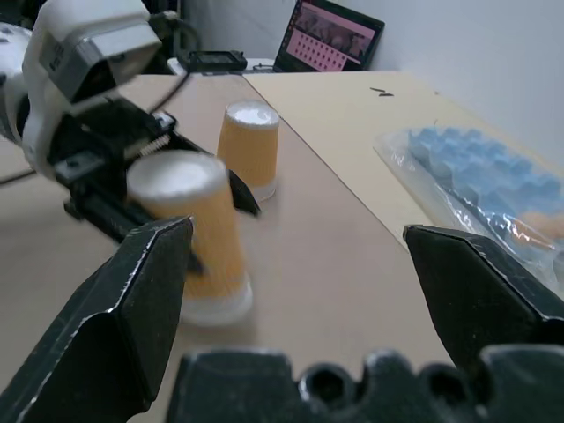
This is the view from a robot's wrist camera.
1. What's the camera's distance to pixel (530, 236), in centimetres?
Around 34.7 centimetres
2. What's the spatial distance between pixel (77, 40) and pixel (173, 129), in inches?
Around 3.6 inches
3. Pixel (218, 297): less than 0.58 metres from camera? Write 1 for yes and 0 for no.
1
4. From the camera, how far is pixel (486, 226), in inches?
Around 14.2 inches
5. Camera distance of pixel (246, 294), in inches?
Around 10.2 inches
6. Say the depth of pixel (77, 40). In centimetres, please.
Around 14.4 centimetres
